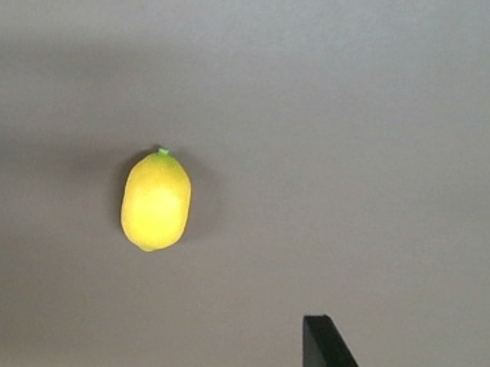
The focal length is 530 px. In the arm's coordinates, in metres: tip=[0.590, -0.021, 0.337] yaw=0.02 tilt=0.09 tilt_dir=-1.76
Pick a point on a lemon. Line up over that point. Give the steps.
Lemon: at (157, 199)
Where the gripper would land: (173, 122)
Error right in the picture ≈ -0.013 m
Error up in the picture ≈ -0.054 m
Picture right, in the arm's axes = (cos(yaw), sin(yaw)) = (cos(0.02), sin(0.02)) = (1.000, 0.020)
Picture up, in the arm's axes = (-sin(yaw), cos(yaw)) = (-0.020, 1.000)
Move = error right × picture right + error up × picture up = -0.013 × (1.000, 0.020) + (-0.054) × (-0.020, 1.000) = (-0.012, -0.054) m
Target = tip + move = (0.590, -0.021) + (-0.012, -0.054) = (0.578, -0.075) m
Length of the move = √((-0.012)² + (-0.054)²) = 0.055 m
Lined up to begin with (within 0.02 m)? 0.055 ≥ 0.02, so no
